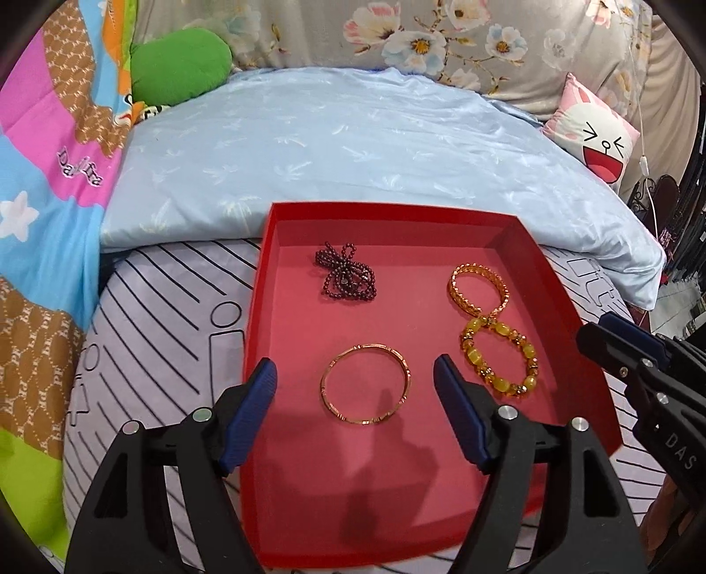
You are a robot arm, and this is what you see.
Looking at this photo, what's the depth of the red tray at (260, 309)? Answer in cm. Leave out the unit.

16.3

The surface at (203, 86) nearer to the lens than the surface at (441, 366)? (Y/N)

N.

How far is the surface at (160, 118) from me, looking through this camera? Answer in cm. Leave out the unit.

41.4

What distance is the surface at (195, 368) from the camera at? Answer in cm. Leave out the unit.

16.5

Say which is more distant from the camera: the surface at (340, 64) or the surface at (291, 456).

surface at (340, 64)

Tell me how far into the scene the surface at (488, 342) sits, measured from the camera. Answer in cm. Leave out the unit.

19.9

